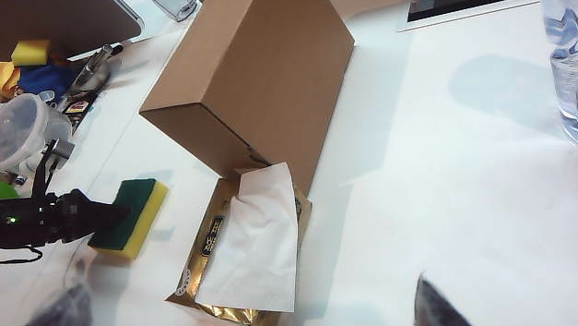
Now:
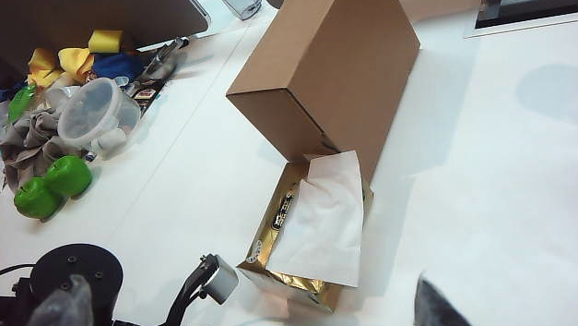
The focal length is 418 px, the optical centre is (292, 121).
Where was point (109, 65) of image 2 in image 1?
[35, 78]
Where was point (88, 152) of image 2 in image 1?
[18, 176]
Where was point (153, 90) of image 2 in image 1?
[86, 103]
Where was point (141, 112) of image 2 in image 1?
[73, 127]
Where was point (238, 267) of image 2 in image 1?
[167, 300]
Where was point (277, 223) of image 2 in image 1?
[207, 248]
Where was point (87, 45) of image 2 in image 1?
[10, 59]
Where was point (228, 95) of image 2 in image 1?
[141, 112]
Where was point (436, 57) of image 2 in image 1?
[371, 54]
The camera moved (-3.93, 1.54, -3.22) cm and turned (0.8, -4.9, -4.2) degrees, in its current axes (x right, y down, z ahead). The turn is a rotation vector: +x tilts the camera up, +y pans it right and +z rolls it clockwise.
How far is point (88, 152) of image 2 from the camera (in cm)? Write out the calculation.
In image 1: (18, 176)
Lens distortion: small
Corrected for the turn = (18, 176) rotated by (-0.8, 4.9, 4.2) degrees = (63, 161)
Parallax in x = 63 - 88 = -25 px
Pixels from centre = 63 - 292 = -229 px
Depth = (focal length * move right - pixels from centre * move ahead) / parallax = (418 * (-3.93) - (-229) * (-3.22)) / (-25) = (-1642.74 - 737.38) / (-25) = -2380.12 / (-25) = 95.2 cm
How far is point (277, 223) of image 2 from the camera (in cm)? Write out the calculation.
In image 1: (207, 248)
Lens distortion: small
Corrected for the turn = (207, 248) rotated by (-0.8, 4.9, 4.2) degrees = (234, 247)
Parallax in x = 234 - 277 = -43 px
Pixels from centre = 234 - 292 = -58 px
Depth = (focal length * move right - pixels from centre * move ahead) / parallax = (418 * (-3.93) - (-58) * (-3.22)) / (-43) = (-1642.74 - 186.76) / (-43) = -1829.5 / (-43) = 42.5 cm
